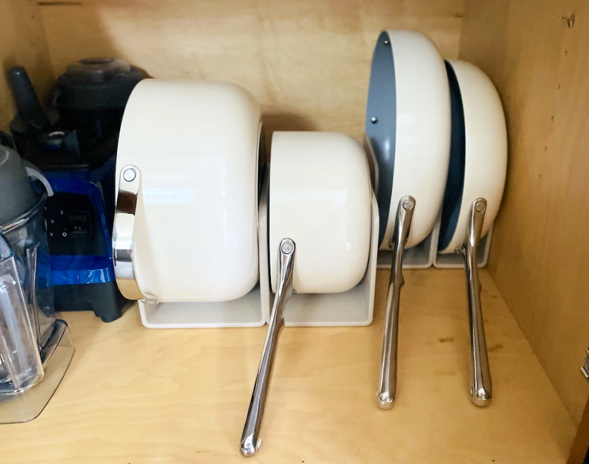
The range from the camera to the white frying pan @ (406,160) is 36.2 inches.
The overall length of the white frying pan @ (406,160) works out to 17.1 inches.
The maximum extent of the stainless steel handle @ (269,349) is roughly 9.0 inches.
From the camera's viewpoint, the closer of the black blender lid @ (96,83) and the stainless steel handle @ (269,349) is the stainless steel handle.
